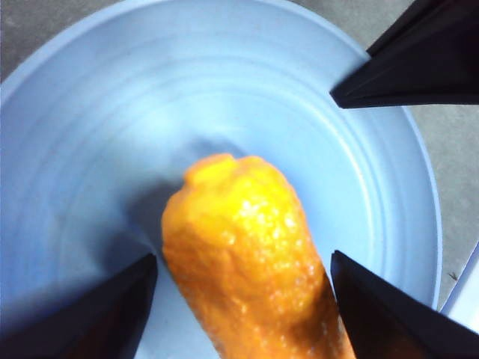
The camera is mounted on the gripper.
Measured at the fingertips, my distance to the corn @ (247, 254) is 1.8 centimeters.
